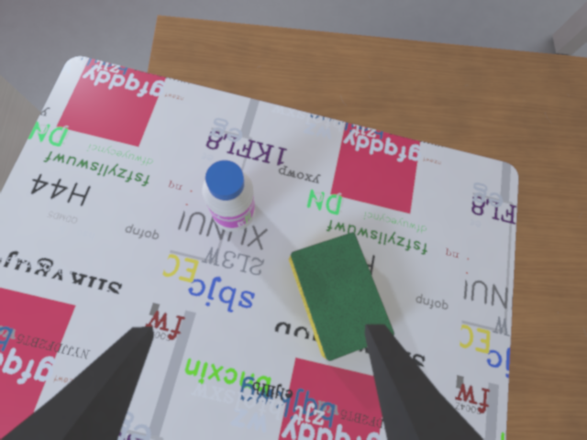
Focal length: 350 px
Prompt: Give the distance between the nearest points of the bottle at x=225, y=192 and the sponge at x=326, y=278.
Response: 2 inches

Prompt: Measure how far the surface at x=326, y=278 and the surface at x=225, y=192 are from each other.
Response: 5 inches

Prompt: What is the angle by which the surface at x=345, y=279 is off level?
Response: 0°

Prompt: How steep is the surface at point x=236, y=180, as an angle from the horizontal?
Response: 0°

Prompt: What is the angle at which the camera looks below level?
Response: 74°

